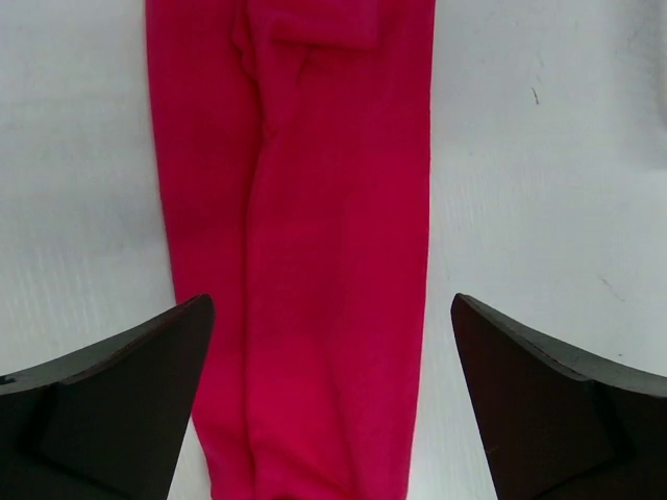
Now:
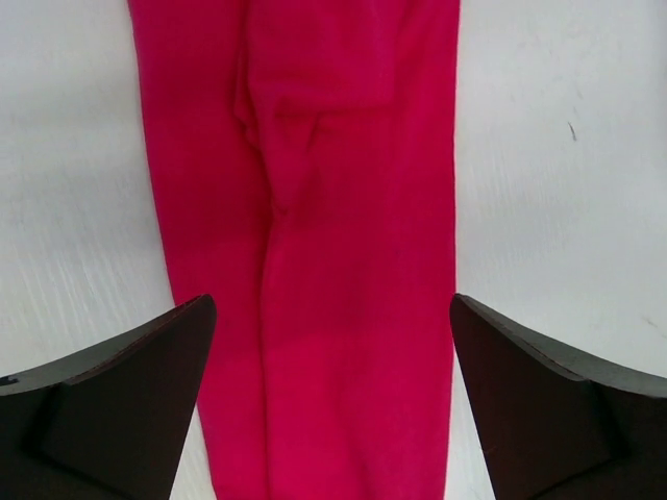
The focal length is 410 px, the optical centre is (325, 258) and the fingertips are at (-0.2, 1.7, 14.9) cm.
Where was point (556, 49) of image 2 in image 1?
[521, 21]
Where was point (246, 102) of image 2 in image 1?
[244, 26]
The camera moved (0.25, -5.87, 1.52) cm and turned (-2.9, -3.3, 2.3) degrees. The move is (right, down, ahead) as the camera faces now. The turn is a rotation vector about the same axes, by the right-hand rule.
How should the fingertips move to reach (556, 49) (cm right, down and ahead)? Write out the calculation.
Same point in image 1: (521, 21)
Lens distortion: small
Corrected for the turn = (521, 21) rotated by (2.9, 3.3, -2.3) degrees = (547, -24)
Parallax in y = -24 - 49 = -73 px
Pixels from centre = -24 - 258 = -282 px
Depth = (focal length * move down - pixels from centre * move ahead) / parallax = (410 * (-5.87) - (-282) * 1.52) / (-73) = (-2406.7 - (-428.64)) / (-73) = -1978.06 / (-73) = 27.1 cm
Right of the camera ~ 15.8 cm
Down from the camera ~ -14.2 cm
From the fingertips = (right, down, depth) - fingertips = (15.8, -14.2, 27.1) - (-0.2, 1.7, 14.9) = (16.0, -15.9, 12.2) cm
Between the fingers? no
